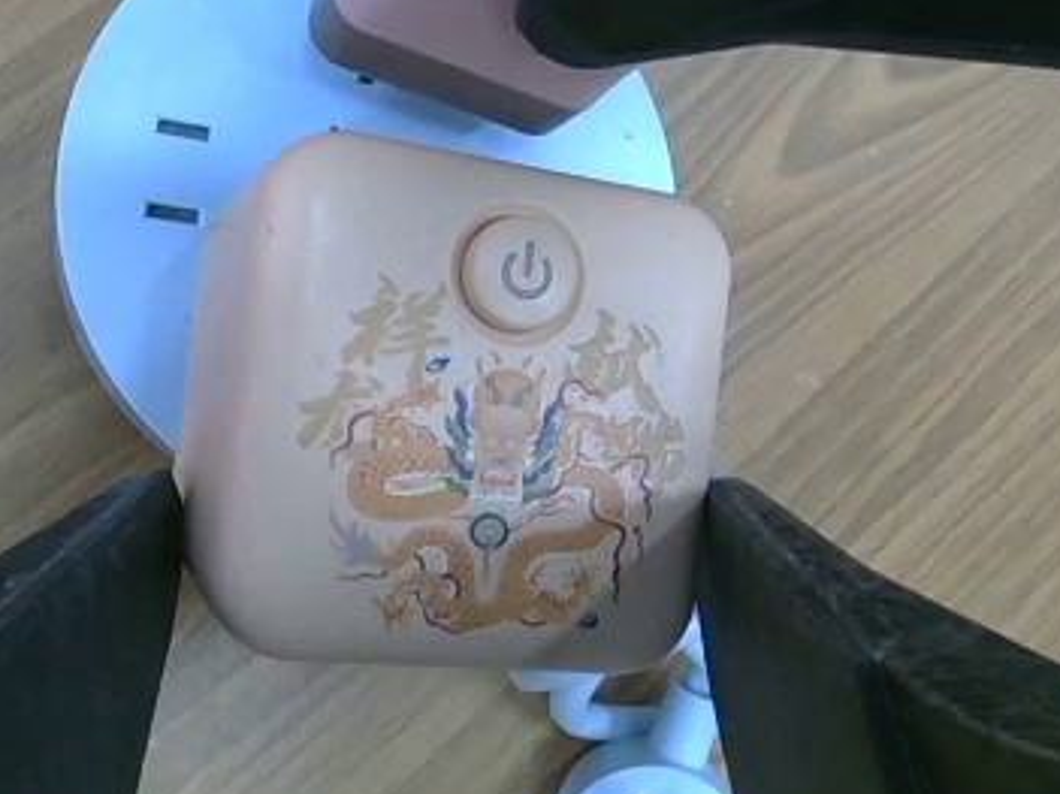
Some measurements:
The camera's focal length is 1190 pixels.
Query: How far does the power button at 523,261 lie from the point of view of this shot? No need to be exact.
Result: 5 inches
